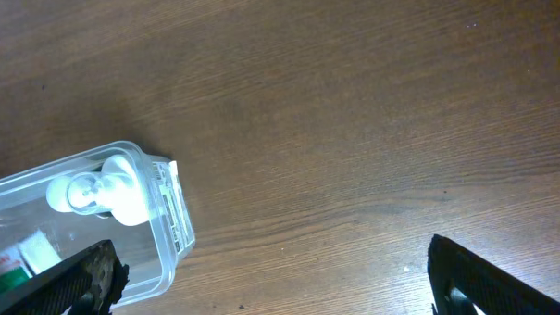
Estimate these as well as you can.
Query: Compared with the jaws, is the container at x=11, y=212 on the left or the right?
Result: left
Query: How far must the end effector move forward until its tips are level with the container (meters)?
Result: 0.230 metres
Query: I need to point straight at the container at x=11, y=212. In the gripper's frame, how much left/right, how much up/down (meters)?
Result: left: 0.314 metres, down: 0.158 metres
